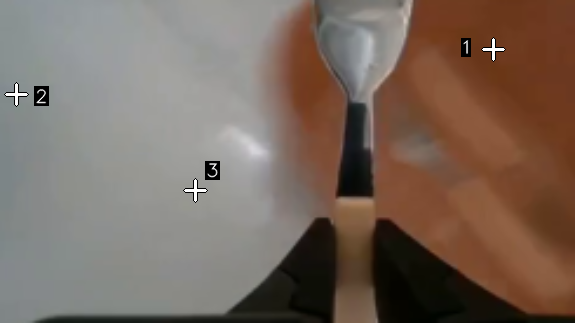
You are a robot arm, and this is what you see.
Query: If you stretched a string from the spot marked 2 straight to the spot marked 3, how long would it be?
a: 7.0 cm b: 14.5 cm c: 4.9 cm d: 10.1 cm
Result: b: 14.5 cm
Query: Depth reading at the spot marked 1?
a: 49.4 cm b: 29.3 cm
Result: b: 29.3 cm
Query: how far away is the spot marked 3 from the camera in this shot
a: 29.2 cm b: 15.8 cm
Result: a: 29.2 cm
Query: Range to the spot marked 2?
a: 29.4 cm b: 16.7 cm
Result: a: 29.4 cm
